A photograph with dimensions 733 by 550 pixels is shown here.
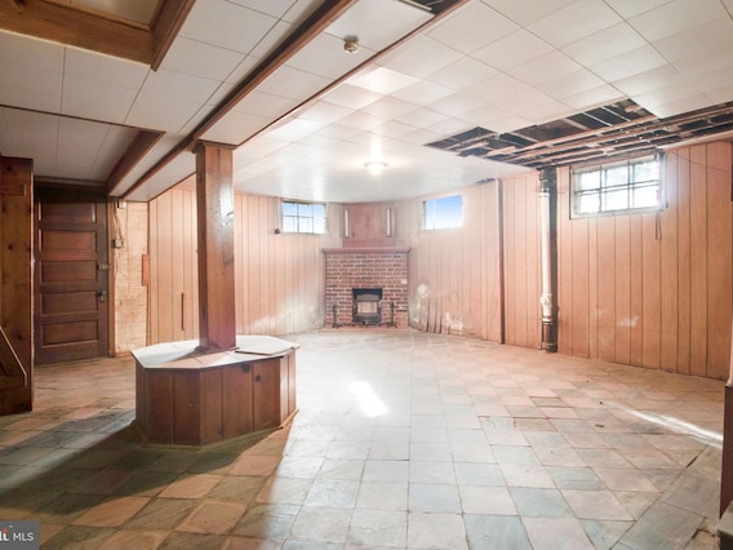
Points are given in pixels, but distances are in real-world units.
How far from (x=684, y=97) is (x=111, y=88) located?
4063mm

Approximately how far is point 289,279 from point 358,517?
576cm

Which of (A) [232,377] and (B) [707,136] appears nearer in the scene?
(A) [232,377]

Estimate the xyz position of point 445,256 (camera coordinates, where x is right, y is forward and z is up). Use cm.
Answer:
(140, 697, 33)

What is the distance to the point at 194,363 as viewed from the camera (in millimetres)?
2709

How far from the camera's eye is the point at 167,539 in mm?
1744

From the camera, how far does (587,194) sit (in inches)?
199

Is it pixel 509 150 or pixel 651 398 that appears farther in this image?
pixel 509 150

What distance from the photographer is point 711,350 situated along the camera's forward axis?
13.3 feet

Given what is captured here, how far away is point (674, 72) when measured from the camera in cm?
272

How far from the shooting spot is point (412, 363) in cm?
496

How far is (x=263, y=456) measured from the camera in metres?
2.55

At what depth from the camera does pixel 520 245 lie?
227 inches

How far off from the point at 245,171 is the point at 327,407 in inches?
133

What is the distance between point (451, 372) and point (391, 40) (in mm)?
3559

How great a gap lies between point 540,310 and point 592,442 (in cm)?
305

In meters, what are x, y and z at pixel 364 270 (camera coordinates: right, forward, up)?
(-0.04, 7.72, 0.09)

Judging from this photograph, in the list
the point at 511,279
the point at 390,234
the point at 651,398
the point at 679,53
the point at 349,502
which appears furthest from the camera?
the point at 390,234

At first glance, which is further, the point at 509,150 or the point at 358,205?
the point at 358,205

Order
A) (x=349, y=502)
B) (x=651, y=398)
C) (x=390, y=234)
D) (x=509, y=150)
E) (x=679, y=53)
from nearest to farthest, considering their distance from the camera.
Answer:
1. (x=349, y=502)
2. (x=679, y=53)
3. (x=651, y=398)
4. (x=509, y=150)
5. (x=390, y=234)

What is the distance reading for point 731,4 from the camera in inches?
78.6

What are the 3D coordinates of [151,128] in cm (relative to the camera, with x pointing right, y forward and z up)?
(-164, 299, 112)

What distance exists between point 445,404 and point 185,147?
10.3ft
